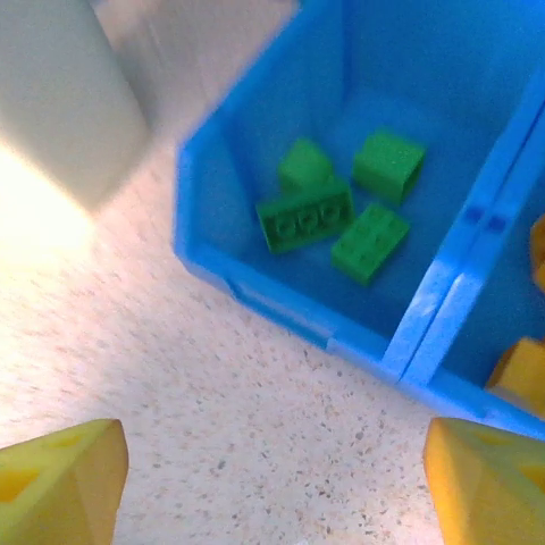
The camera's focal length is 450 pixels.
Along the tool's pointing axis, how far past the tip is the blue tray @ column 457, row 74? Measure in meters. 0.29
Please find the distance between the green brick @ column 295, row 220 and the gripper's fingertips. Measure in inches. 9
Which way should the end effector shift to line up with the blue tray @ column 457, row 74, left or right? right
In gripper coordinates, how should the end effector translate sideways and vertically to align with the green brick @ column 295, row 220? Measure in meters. right 0.02, then down 0.03
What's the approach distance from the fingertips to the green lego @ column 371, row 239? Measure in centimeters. 21
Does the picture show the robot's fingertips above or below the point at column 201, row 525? above
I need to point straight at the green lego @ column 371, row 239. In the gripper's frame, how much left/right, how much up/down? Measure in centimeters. right 7, then down 4
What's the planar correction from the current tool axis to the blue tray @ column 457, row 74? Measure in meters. right 0.14, then up 0.06
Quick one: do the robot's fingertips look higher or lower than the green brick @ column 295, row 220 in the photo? lower
